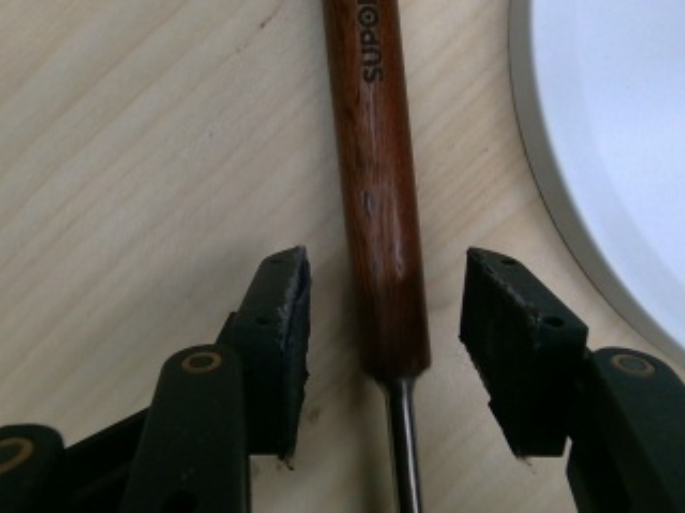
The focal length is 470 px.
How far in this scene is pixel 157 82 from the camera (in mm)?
126

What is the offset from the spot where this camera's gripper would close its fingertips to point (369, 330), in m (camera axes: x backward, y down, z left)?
(0.004, 0.010, 0.004)

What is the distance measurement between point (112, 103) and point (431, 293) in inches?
3.98

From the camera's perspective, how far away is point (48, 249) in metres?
0.127

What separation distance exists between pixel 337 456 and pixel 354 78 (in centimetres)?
10.0

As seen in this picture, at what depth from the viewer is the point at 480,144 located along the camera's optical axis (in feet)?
0.406

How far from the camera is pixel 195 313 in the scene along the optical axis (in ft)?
0.415

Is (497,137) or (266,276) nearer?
(266,276)

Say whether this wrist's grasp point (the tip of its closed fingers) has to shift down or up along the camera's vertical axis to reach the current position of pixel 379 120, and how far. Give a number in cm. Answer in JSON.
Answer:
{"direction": "up", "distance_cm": 4.0}

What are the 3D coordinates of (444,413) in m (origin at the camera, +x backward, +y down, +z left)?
(-0.128, 0.044, -0.028)

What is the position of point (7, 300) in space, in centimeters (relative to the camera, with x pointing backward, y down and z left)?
(-12.7, 1.2, 9.2)

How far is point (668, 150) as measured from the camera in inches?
4.52

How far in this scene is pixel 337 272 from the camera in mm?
126

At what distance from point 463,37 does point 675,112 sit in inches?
2.22

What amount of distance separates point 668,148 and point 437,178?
57 millimetres

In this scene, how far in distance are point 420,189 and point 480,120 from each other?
24mm

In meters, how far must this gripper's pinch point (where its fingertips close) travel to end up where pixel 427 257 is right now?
0.019

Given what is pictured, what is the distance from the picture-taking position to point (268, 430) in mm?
73

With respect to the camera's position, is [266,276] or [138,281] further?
[138,281]

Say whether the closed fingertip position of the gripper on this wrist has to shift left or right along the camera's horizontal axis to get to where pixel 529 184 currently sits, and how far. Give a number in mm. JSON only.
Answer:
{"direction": "right", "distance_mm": 40}

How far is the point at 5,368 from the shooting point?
128 millimetres

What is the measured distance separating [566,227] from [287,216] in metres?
0.074

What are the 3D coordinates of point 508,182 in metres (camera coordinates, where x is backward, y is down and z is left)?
(-0.124, -0.020, -0.045)

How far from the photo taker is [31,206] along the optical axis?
12.7cm
